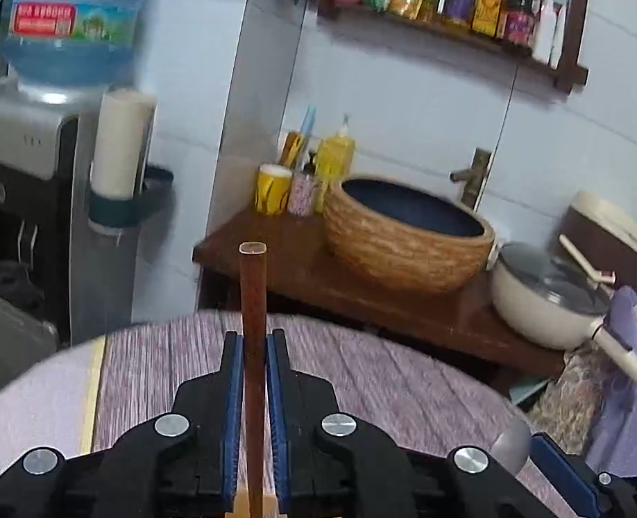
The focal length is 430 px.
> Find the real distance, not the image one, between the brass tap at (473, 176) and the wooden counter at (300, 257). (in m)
0.487 m.
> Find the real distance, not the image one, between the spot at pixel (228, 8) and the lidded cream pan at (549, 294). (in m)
0.793 m.
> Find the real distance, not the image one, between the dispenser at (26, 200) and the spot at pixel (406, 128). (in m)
0.912 m.
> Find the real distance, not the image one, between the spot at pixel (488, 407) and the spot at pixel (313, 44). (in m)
0.955 m.
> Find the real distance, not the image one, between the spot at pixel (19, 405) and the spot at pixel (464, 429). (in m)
0.546 m.
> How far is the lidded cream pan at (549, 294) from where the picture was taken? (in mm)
708 mm.
